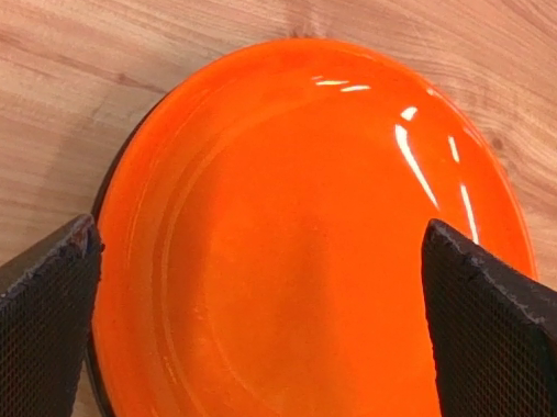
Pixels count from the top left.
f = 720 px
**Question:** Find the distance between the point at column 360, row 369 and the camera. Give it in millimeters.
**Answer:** 221 millimetres

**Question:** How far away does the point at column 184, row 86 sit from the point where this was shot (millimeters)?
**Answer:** 196 millimetres

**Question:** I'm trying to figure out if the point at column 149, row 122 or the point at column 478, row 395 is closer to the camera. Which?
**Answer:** the point at column 478, row 395

